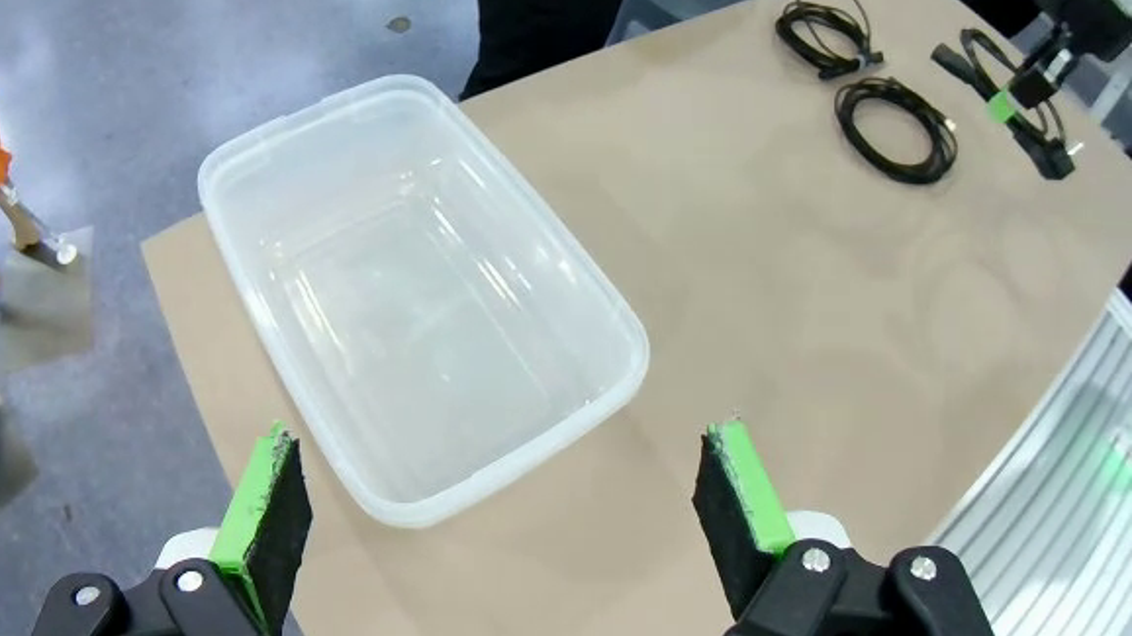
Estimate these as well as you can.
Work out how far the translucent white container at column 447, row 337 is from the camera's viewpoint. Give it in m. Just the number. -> 0.56
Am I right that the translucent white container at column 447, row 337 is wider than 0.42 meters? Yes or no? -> No
